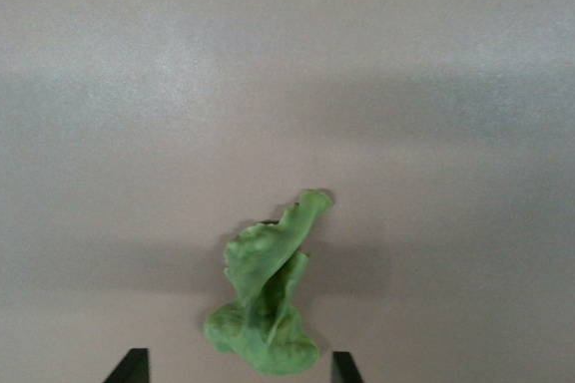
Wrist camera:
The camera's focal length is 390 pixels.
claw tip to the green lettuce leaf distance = 66 mm
